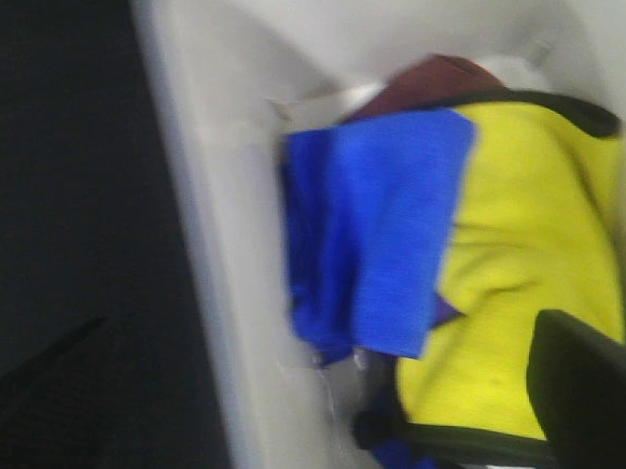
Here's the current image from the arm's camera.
Compute the depth of the point at (x=416, y=211) in camera coordinates.
I'd estimate 328 mm.
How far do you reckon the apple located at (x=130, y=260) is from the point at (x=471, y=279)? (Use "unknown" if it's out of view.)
unknown
Point to a folded blue towel, then give the depth in millimetres. (Use "unknown" if it's out of view.)
(x=381, y=233), 331 mm
Locate the maroon cloth and estimate the distance from the camera (millimetres). (Use "unknown" if it's out of view.)
(x=435, y=80), 428 mm
How far does the point at (x=318, y=85) lie from the point of view of this shot?
That's 440 mm.
